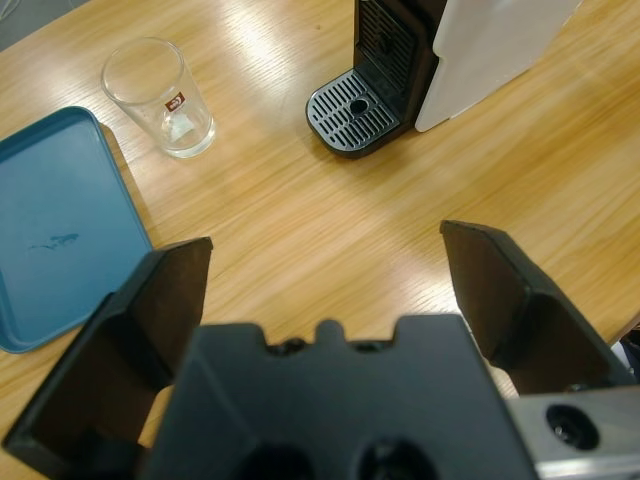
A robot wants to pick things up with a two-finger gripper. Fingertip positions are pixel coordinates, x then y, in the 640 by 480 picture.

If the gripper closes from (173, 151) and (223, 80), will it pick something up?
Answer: No

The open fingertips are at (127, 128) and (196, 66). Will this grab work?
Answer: Yes

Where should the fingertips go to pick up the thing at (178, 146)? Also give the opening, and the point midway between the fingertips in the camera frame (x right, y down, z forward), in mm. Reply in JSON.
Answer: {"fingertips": [[115, 119], [199, 68]], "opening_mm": 90, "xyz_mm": [-156, -153, 273]}

